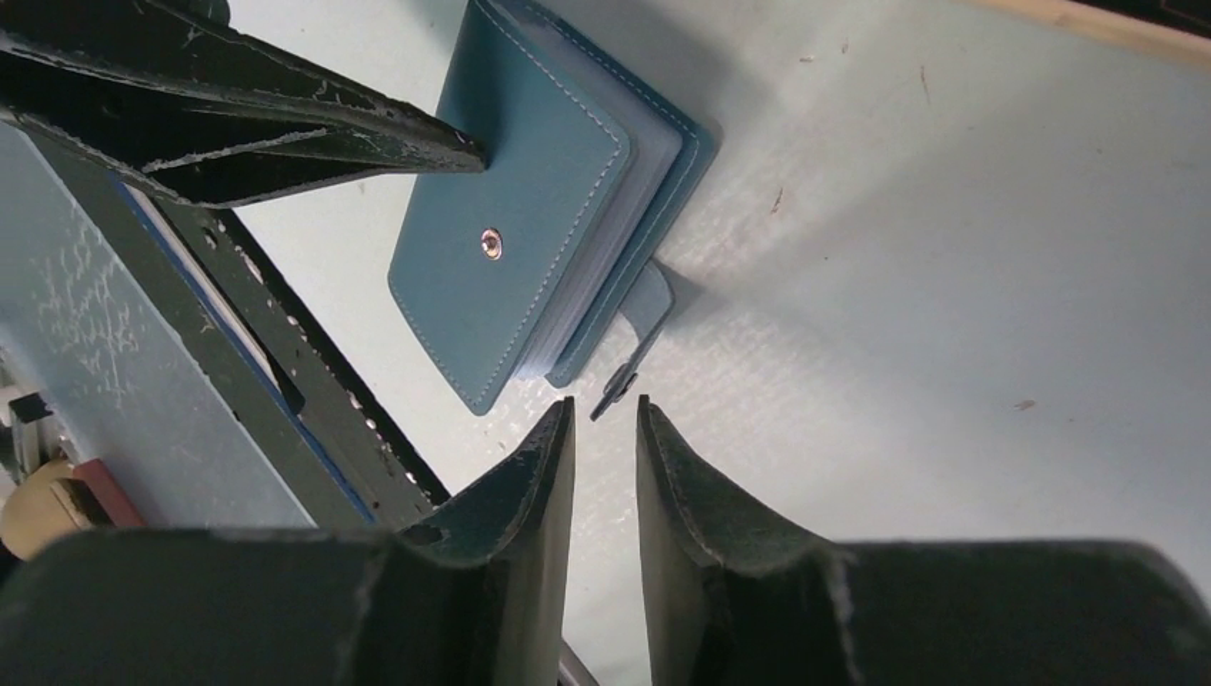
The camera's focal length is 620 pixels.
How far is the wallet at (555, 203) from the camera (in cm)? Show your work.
Actual size ≈ 10.2 cm
Endpoints: (500, 392), (600, 51)
Size in pixels = √((600 − 500)² + (392 − 51)²) = 355 px
Depth = focal length × actual size ÷ size in pixels = 620 × 10.2 ÷ 355 = 17.8 cm
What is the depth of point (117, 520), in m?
0.587
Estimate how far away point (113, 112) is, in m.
0.136
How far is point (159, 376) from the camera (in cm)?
43.5
